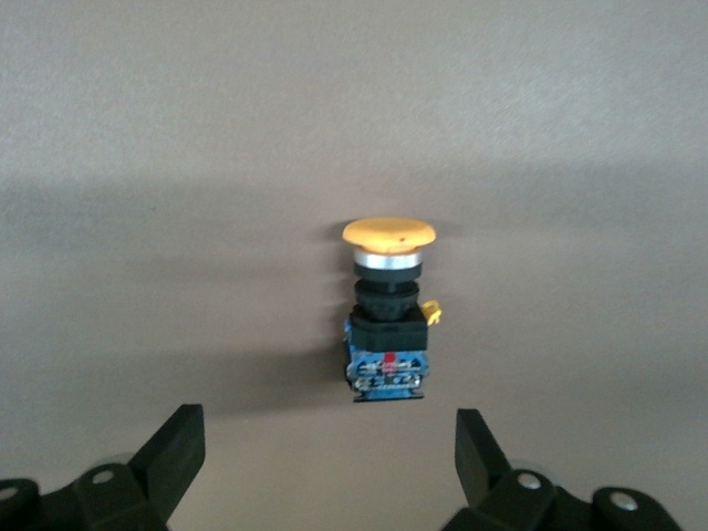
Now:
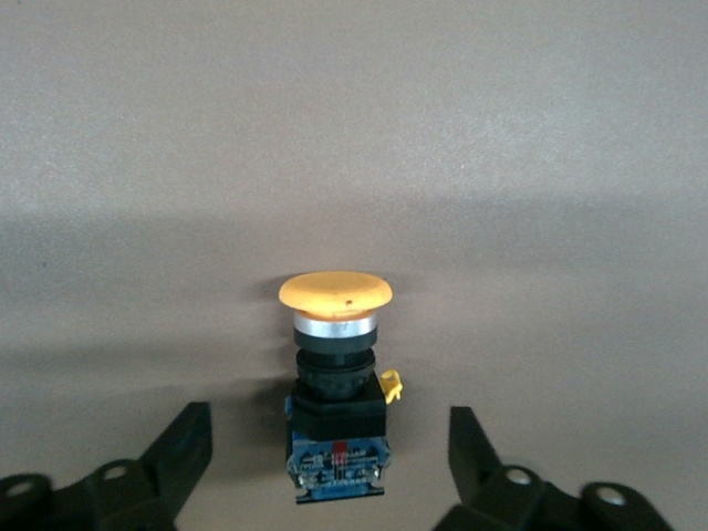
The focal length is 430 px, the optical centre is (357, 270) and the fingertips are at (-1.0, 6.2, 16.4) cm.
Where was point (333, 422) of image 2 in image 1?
[384, 338]
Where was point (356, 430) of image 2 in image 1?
[403, 345]
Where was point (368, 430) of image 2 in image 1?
[413, 346]
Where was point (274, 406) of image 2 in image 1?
[334, 328]
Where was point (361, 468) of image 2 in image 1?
[406, 376]
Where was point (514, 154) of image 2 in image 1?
[544, 117]
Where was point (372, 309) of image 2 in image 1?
[420, 246]
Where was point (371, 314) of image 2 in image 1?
[418, 251]
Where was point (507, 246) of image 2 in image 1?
[534, 199]
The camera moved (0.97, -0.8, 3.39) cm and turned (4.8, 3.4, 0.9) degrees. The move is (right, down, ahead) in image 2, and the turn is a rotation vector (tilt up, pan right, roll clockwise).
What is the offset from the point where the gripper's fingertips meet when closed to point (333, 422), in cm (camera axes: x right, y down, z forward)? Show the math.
Same point in image 1: (384, 338)
Lens distortion: small
Corrected for the turn = (384, 338) rotated by (-4.8, -3.4, -0.9) degrees = (360, 375)
Shift in y = 375 - 422 = -47 px
Pixels from centre = 375 - 270 = 105 px
Depth = (focal length * move down - pixels from centre * move ahead) / shift = (430 * (-0.8) - 105 * 3.39) / (-47) = (-344 - 355.95) / (-47) = -699.95 / (-47) = 14.9 cm
Right of the camera = (x - centre x) * depth / focal length = (333 - 357) * 14.9 / 430 = -0.8 cm
Down from the camera = (y - centre y) * depth / focal length = (422 - 270) * 14.9 / 430 = 5.3 cm
Offset = (right, down, depth) - fingertips = (-0.8, 5.3, 14.9) - (-1.0, 6.2, 16.4) = (0.2, -0.9, -1.5) cm
Would closing now pinch that exact spot? maybe
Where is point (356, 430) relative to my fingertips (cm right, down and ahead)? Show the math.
Same point in image 1: (403, 345)
Lens distortion: small
Corrected for the turn = (403, 345) rotated by (-4.8, -3.4, -0.9) degrees = (379, 382)
Shift in y = 382 - 430 = -48 px
Pixels from centre = 382 - 270 = 112 px
Depth = (focal length * move down - pixels from centre * move ahead) / shift = (430 * (-0.8) - 112 * 3.39) / (-48) = (-344 - 379.68) / (-48) = -723.68 / (-48) = 15.1 cm
Right of the camera = (x - centre x) * depth / focal length = (356 - 357) * 15.1 / 430 = 0.0 cm
Down from the camera = (y - centre y) * depth / focal length = (430 - 270) * 15.1 / 430 = 5.6 cm
Offset = (right, down, depth) - fingertips = (0.0, 5.6, 15.1) - (-1.0, 6.2, 16.4) = (1.0, -0.6, -1.3) cm
Would closing now pinch that exact spot? yes
